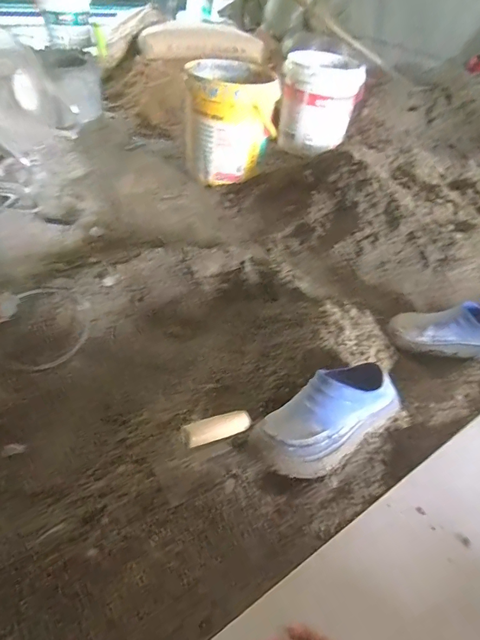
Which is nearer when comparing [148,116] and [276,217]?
[276,217]

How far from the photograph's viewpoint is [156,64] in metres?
1.709

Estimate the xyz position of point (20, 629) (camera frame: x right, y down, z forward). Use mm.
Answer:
(-241, 340, 425)

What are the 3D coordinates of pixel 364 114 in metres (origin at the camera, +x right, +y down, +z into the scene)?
(0.526, -0.869, 1.638)

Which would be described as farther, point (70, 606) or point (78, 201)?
point (78, 201)

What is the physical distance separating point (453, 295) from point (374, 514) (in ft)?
2.289

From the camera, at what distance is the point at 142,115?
1.873 metres

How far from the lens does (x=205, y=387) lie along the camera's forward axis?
0.750 metres

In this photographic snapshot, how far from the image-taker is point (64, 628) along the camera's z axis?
0.430m

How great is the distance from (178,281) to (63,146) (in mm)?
942

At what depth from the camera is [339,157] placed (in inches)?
45.79

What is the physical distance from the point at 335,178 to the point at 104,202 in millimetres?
756

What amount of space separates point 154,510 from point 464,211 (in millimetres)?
1221

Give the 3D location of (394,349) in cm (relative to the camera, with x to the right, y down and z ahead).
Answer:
(33.7, 6.4, 84.5)

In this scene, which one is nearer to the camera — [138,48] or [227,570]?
[227,570]

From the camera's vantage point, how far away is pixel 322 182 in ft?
3.992

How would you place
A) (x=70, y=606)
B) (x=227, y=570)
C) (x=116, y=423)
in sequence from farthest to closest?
(x=116, y=423), (x=227, y=570), (x=70, y=606)

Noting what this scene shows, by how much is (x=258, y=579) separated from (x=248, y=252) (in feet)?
2.426

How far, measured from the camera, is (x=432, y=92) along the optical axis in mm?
1866

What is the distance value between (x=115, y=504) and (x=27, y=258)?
0.744 m

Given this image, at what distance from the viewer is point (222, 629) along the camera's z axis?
457 millimetres

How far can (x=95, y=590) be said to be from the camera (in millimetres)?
453

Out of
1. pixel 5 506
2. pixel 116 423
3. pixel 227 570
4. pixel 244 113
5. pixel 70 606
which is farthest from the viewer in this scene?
pixel 244 113
